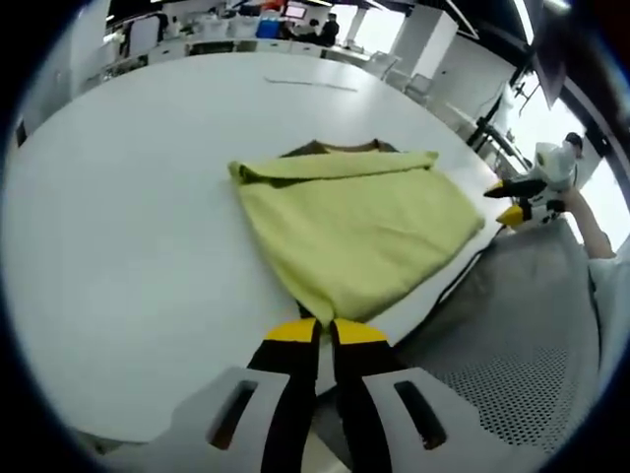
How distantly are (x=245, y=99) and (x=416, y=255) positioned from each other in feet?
1.291

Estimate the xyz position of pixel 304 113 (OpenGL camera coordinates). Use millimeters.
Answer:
(-34, 212, -335)

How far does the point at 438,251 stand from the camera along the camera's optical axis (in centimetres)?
21.0

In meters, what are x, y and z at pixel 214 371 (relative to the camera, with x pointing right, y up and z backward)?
(-0.072, -0.093, -0.100)

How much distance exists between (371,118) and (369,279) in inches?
15.56

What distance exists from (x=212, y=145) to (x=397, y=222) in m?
0.243

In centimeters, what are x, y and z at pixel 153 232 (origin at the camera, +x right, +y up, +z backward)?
(-15.0, -0.1, -13.9)

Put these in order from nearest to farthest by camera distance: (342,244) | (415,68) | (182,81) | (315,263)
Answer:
1. (315,263)
2. (342,244)
3. (182,81)
4. (415,68)

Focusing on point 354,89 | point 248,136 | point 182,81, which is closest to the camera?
point 248,136

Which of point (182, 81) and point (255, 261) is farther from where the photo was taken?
point (182, 81)

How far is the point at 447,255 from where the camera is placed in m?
0.210

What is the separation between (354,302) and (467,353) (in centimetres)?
15.5

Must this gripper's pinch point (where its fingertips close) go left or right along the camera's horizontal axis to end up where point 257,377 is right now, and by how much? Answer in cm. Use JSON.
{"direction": "left", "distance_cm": 2.0}

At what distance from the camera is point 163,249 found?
13.5 centimetres

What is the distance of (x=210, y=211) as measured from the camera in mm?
169

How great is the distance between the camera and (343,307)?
5.26 inches

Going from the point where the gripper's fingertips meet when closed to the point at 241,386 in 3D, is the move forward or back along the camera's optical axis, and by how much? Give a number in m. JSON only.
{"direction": "back", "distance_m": 0.072}

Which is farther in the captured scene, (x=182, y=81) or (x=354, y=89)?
(x=354, y=89)

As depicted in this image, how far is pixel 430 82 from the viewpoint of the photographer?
2.665m

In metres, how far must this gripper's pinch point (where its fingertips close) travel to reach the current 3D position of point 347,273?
0.043

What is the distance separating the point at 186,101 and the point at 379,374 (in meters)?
0.466

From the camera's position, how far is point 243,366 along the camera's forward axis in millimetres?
109

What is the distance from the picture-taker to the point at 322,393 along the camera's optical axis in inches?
4.37

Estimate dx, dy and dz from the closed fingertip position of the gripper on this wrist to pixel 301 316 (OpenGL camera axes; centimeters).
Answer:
(-1.3, -1.1, -1.5)

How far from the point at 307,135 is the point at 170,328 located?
291 millimetres

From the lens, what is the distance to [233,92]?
0.337 meters
